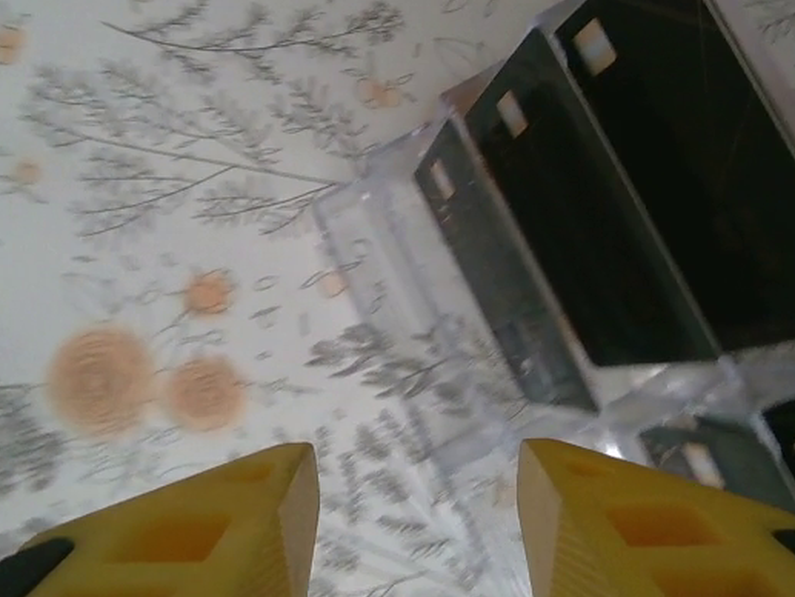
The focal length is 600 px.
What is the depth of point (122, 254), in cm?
23.4
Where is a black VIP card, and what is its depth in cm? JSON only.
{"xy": [691, 128], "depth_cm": 12.8}
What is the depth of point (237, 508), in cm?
7.1
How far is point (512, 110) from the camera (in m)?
0.158
